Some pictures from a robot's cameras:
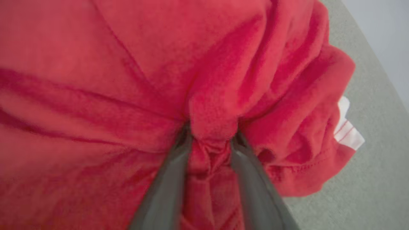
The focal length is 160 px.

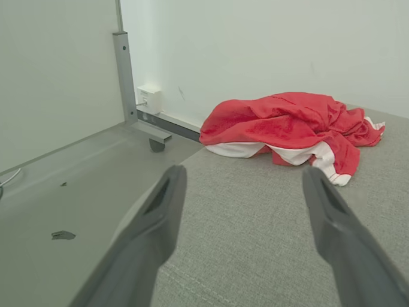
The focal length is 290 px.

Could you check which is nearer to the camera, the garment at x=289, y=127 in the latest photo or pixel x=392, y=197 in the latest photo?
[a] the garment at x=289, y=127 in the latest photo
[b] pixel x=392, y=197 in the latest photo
[b]
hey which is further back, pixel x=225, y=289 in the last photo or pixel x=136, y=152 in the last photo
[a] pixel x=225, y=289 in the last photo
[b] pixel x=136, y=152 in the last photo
[b]
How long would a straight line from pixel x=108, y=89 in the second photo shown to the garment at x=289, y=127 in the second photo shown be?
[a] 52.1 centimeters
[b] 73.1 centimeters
[b]
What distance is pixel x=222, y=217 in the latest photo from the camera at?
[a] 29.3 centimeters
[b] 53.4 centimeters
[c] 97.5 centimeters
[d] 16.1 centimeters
[a]
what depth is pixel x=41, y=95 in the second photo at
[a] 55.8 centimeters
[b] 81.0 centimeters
[b]
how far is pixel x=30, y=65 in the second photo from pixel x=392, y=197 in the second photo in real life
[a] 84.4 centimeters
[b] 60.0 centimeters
[a]
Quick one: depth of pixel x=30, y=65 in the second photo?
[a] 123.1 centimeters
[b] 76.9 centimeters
[b]
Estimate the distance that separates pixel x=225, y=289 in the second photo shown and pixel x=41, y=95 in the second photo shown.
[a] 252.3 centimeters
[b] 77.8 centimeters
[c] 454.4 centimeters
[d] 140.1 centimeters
[b]
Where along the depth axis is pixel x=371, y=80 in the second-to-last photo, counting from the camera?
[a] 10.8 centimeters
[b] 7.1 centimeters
[a]
